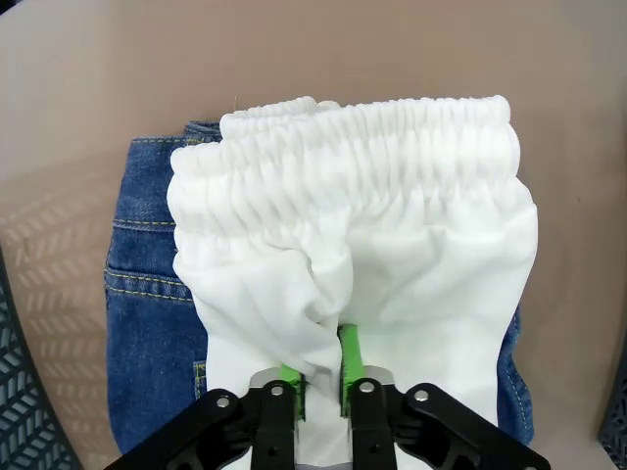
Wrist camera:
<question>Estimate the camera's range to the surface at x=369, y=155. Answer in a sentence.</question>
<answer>Relative to the camera, the surface at x=369, y=155 sits at a depth of 11.3 cm.</answer>
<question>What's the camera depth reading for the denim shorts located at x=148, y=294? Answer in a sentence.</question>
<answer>From the viewpoint of this photo, the denim shorts located at x=148, y=294 is 15.7 cm away.</answer>
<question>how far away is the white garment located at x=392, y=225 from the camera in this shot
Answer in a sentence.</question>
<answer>The distance from the camera to the white garment located at x=392, y=225 is 11.7 cm.</answer>
